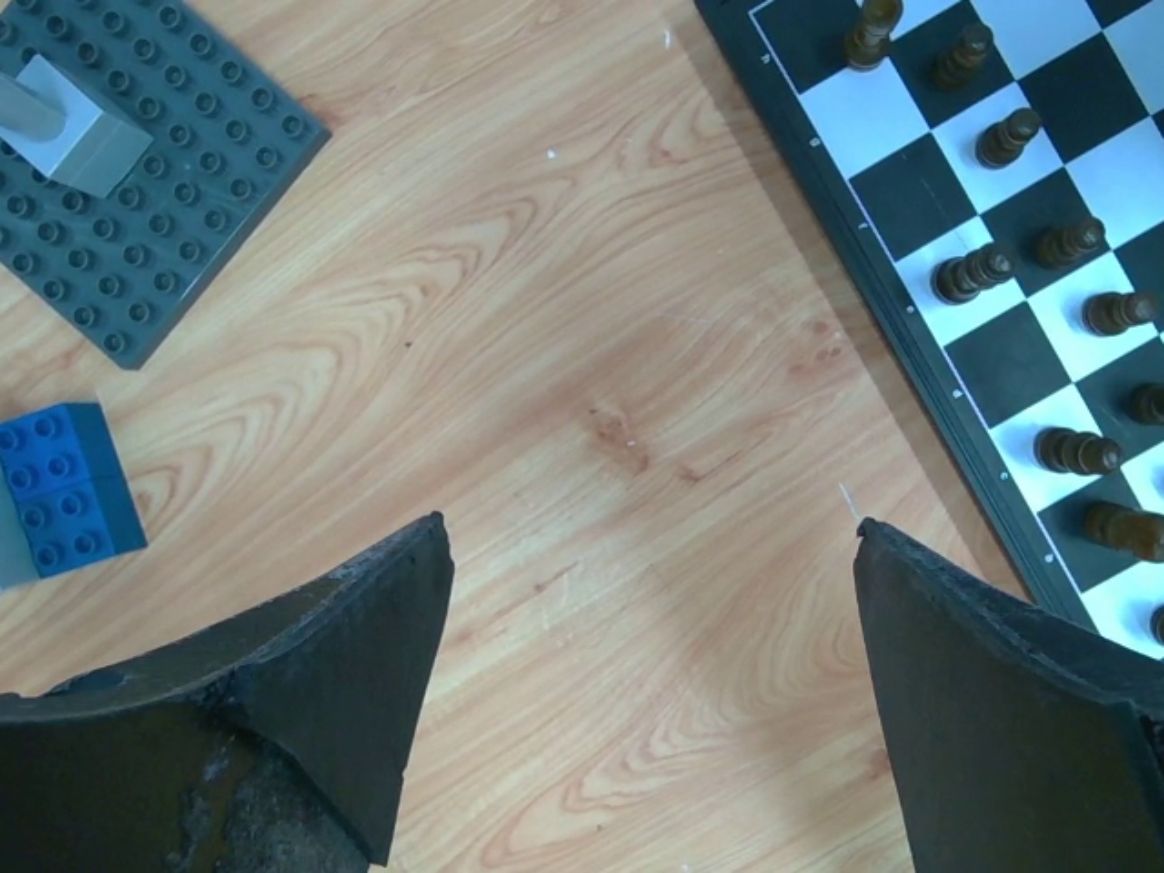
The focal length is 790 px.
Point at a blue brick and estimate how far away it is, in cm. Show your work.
Location: (80, 522)
Endpoints: (69, 485), (94, 563)
Span in pixels = √((94 − 69)² + (563 − 485)²) = 82 px
Real span ≈ 3.2 cm
Distance from the camera = focal length × real span / span in pixels = 790 × 3.2 / 82 = 30.8 cm
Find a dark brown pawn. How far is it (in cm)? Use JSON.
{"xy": [1072, 453], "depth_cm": 26.6}
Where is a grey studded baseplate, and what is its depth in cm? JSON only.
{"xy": [117, 255], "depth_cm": 31.4}
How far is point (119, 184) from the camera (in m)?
0.31
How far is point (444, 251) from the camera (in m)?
0.32
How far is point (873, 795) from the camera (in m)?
0.32
